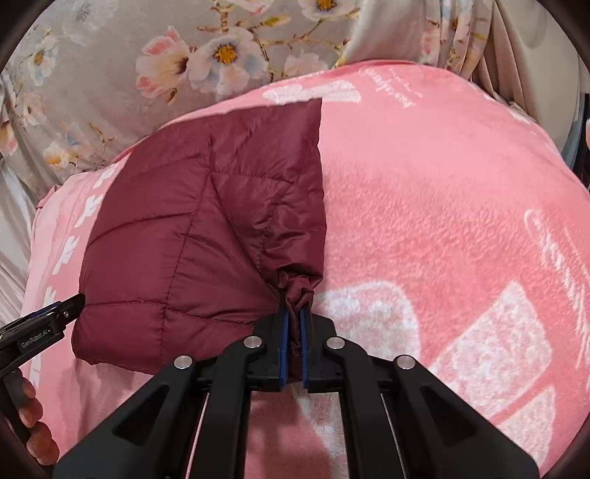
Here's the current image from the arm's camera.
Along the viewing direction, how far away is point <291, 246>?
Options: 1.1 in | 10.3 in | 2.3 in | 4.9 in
4.9 in
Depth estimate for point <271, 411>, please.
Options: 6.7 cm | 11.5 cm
11.5 cm
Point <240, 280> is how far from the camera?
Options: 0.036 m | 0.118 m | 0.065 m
0.118 m
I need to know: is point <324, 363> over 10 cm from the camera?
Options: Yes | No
No
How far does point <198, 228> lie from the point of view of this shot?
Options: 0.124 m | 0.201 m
0.124 m
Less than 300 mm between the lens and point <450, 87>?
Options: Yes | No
No
